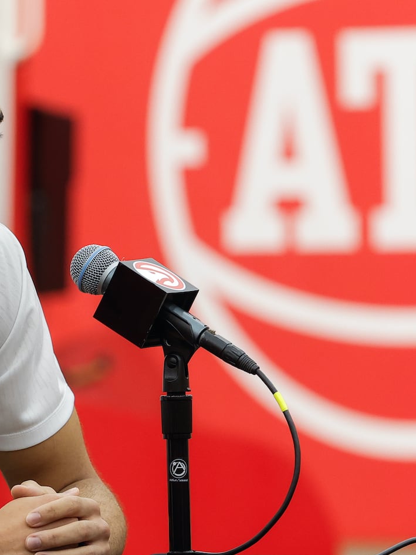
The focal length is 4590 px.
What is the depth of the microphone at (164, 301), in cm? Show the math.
Edges: (73, 255), (256, 374)
True size across the view ≈ 21.9 cm
Apparent size = √((256 - 73)² + (374 - 255)²) = 218 px
Depth = focal length × true size / apparent size = 4590 × 21.9 / 218 = 461.1 cm
